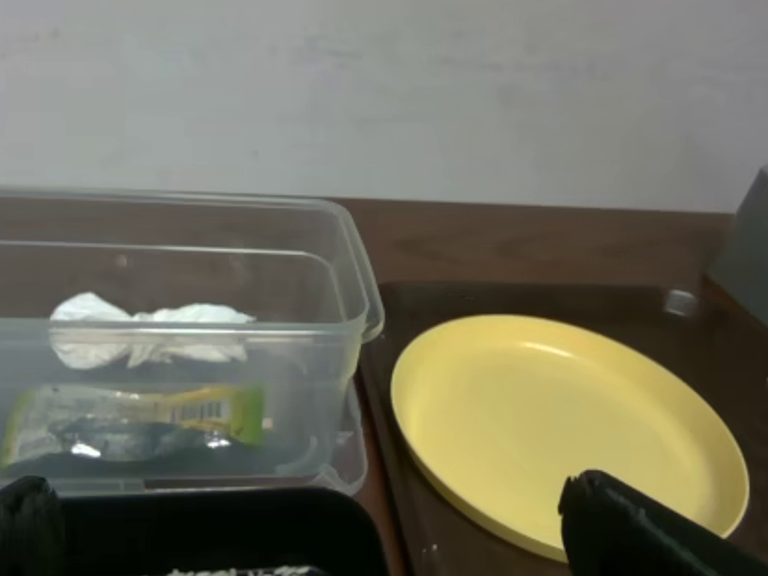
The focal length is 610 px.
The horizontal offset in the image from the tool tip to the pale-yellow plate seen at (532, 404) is 134 millimetres right.
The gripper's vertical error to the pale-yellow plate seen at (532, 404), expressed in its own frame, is 146 millimetres down.
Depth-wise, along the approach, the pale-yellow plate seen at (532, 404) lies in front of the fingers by 224 millimetres.
